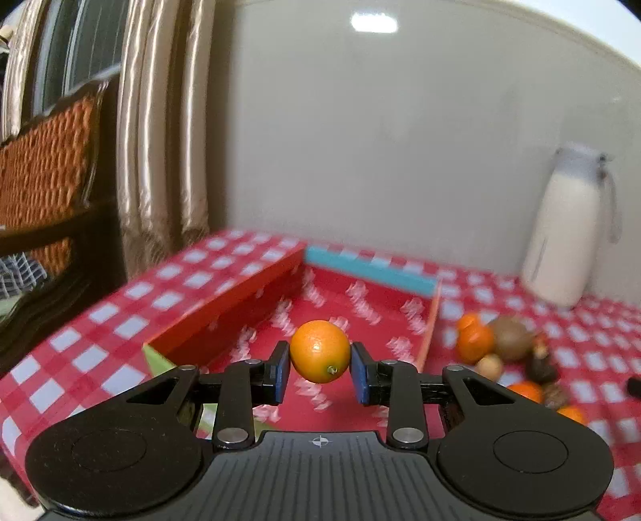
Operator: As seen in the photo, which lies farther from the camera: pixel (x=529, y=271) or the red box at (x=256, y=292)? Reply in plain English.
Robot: Of pixel (x=529, y=271) and the red box at (x=256, y=292), the one with the larger depth is pixel (x=529, y=271).
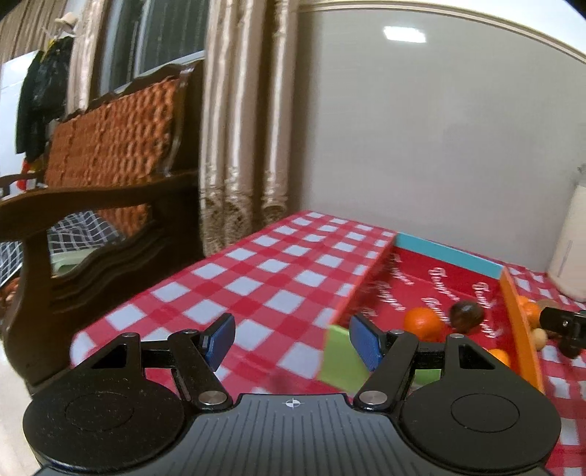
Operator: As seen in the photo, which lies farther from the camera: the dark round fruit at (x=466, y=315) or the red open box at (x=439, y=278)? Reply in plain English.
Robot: Of the dark round fruit at (x=466, y=315) and the red open box at (x=439, y=278), the one with the larger depth is the red open box.
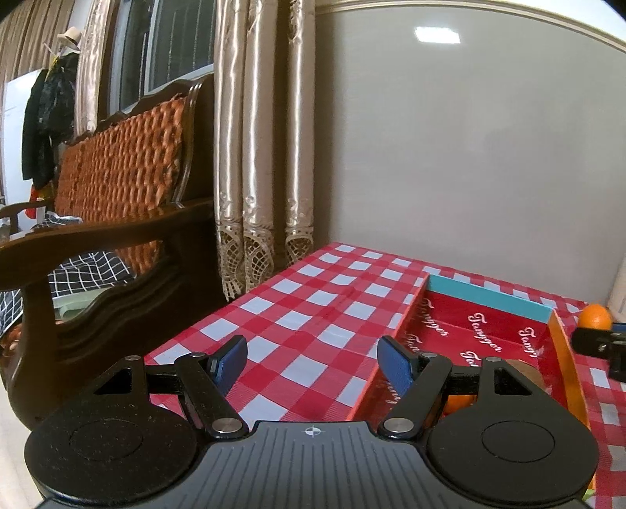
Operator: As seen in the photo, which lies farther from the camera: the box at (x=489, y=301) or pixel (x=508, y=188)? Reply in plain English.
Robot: Of the box at (x=489, y=301) and pixel (x=508, y=188), the one with the larger depth is pixel (x=508, y=188).
